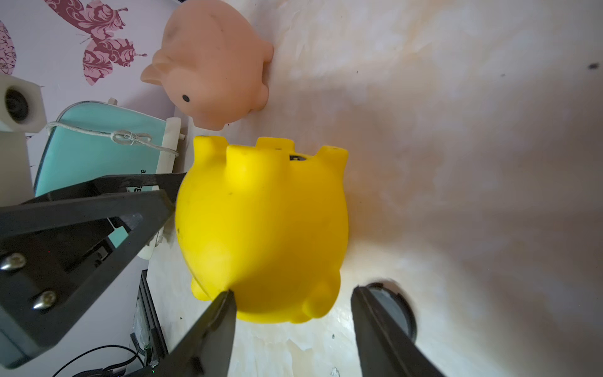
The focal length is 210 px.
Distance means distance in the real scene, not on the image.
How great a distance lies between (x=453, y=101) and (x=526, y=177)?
4.9cm

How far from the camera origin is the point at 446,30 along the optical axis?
12.5cm

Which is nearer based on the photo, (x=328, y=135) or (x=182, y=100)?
(x=328, y=135)

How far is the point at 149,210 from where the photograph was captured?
0.122 meters

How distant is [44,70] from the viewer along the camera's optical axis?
1.433 feet

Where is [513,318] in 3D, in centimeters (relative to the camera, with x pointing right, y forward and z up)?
(9.7, 9.3, -5.6)

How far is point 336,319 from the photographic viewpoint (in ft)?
0.505

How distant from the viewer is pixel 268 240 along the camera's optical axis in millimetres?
92

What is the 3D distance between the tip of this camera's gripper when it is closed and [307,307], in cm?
1.3

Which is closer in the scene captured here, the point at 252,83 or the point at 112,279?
the point at 112,279

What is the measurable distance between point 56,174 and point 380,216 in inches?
19.47

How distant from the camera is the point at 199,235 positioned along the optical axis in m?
0.095

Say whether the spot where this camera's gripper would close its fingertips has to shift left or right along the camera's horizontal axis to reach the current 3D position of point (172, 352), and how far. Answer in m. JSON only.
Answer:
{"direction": "left", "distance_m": 0.036}

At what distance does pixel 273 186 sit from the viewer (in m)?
0.093

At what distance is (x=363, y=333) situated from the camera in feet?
0.275

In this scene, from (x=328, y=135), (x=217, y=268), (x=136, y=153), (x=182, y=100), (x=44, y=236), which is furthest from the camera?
(x=136, y=153)

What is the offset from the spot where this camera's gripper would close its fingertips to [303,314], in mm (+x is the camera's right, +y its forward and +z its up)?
(4, 12, -12)

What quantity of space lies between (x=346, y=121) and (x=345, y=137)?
0.49 inches

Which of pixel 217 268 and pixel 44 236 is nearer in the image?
pixel 217 268

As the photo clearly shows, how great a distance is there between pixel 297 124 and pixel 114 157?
0.371m

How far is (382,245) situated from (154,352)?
51.4 centimetres

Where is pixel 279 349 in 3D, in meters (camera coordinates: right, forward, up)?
(-0.013, 0.191, -0.142)

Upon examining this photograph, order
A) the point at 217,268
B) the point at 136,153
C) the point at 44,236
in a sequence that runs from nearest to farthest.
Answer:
the point at 217,268, the point at 44,236, the point at 136,153

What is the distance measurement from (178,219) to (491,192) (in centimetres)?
15.5

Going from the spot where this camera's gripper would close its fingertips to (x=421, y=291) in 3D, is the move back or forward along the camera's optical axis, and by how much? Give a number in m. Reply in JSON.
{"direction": "forward", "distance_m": 0.023}

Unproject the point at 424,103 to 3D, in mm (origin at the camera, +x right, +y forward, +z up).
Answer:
(80, 129, 44)

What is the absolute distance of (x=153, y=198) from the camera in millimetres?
123
